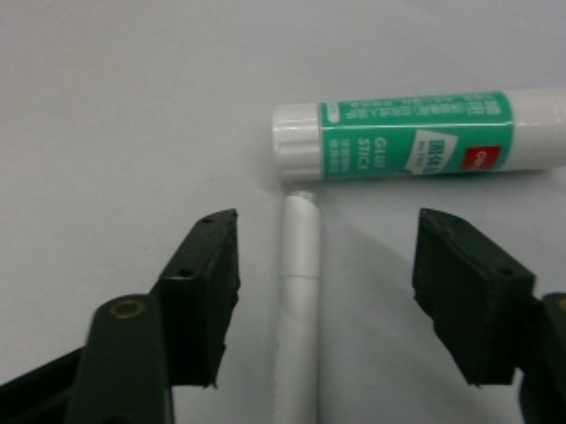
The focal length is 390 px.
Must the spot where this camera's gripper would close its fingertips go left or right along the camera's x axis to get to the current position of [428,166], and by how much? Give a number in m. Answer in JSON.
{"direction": "right", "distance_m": 0.033}

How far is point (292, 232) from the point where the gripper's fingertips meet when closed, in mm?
13

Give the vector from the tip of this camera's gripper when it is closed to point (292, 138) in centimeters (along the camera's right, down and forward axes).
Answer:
(-0.9, -2.9, 0.4)

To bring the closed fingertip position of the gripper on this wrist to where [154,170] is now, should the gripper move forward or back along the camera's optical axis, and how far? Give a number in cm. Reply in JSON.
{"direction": "forward", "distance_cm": 3.1}

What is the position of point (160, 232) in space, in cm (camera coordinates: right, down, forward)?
(-4.3, 0.7, 13.6)

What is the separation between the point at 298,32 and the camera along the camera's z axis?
15.7 cm

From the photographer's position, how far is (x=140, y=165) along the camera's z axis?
5.68 inches

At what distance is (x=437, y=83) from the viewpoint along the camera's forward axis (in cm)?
14.4

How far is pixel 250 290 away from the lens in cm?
12.7

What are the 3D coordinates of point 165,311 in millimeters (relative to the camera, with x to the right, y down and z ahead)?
(-21, 18, 70)

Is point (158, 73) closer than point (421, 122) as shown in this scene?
No

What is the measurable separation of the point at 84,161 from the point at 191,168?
0.042 m

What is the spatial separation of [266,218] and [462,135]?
6.8cm

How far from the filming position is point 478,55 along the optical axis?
14.7 cm

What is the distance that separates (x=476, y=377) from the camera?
0.070m

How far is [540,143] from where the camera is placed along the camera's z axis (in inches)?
4.42

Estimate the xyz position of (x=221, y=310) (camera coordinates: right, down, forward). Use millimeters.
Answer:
(-12, 20, 79)

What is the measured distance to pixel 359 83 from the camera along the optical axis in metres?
0.147

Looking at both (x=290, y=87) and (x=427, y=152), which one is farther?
(x=290, y=87)

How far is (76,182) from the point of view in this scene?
0.474ft

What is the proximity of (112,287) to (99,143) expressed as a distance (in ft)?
0.182

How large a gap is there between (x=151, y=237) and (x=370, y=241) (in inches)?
2.98

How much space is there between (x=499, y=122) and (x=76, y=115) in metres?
0.151

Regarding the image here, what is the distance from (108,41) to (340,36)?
0.097m

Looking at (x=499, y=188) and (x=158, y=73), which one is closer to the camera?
(x=499, y=188)
